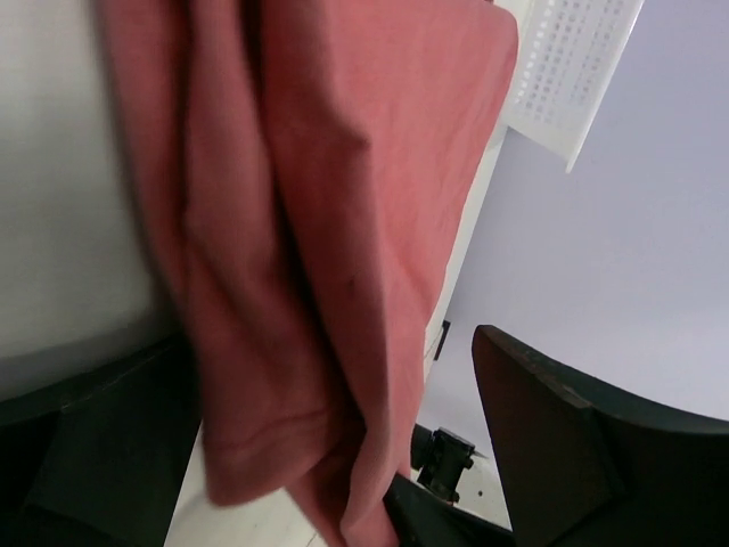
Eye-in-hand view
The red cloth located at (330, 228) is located 5 cm from the end effector's fingertips.
